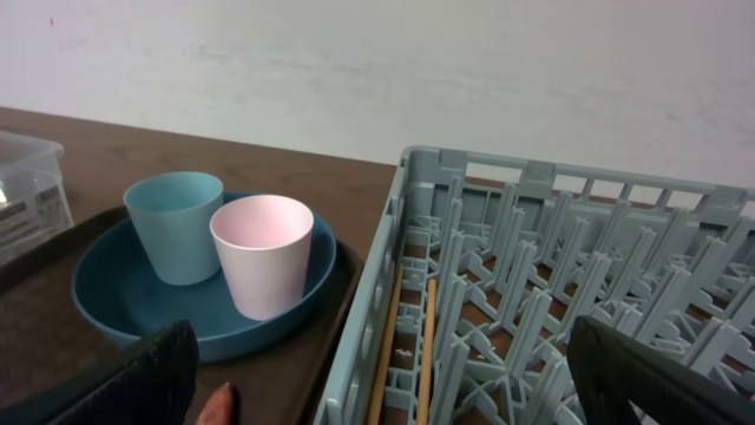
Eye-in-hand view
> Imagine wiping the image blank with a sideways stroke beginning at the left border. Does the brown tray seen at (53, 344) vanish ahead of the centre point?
Yes.
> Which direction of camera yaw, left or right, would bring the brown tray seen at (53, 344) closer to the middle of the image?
Left.
